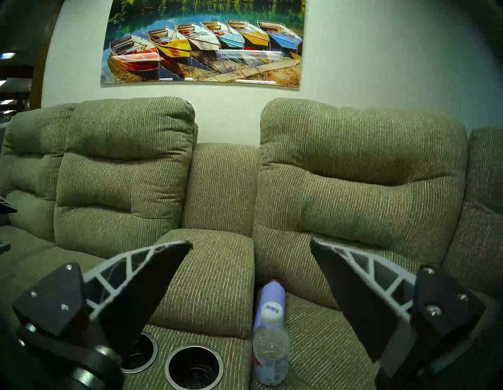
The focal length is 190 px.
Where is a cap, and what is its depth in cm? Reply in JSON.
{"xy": [271, 310], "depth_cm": 28.3}
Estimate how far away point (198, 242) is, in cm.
57.2
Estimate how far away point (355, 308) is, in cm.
7.2
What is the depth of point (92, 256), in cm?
65.1
